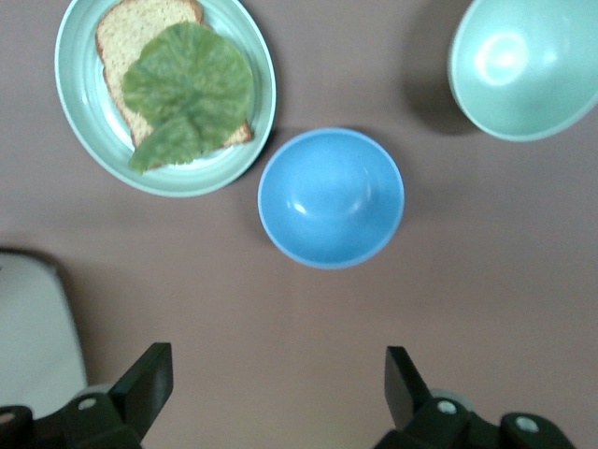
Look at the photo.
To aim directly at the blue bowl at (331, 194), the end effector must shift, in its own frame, up.
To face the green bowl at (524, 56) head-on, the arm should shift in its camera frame up.
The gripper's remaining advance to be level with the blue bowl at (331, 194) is 0.22 m.
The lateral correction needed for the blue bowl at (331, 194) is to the right.
